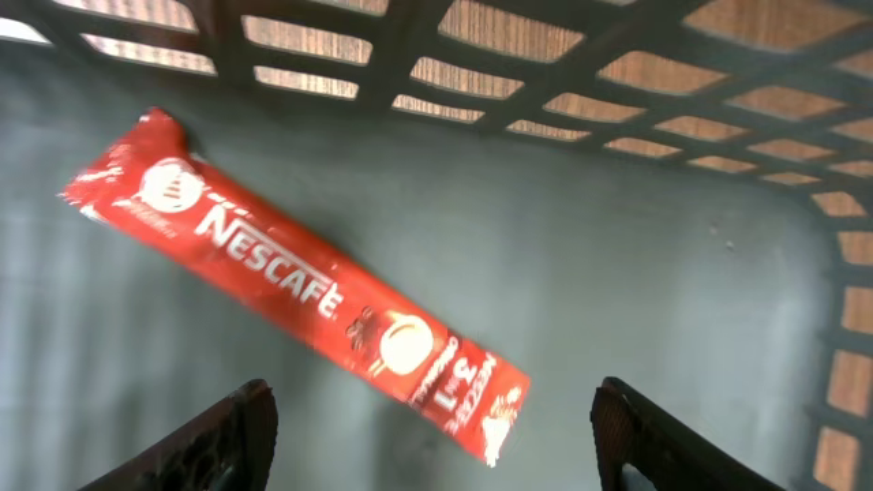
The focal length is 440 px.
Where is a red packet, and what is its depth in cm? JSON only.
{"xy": [150, 190], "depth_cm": 13.5}
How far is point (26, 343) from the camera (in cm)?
12.8
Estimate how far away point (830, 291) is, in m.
0.198
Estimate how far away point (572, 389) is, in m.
0.181
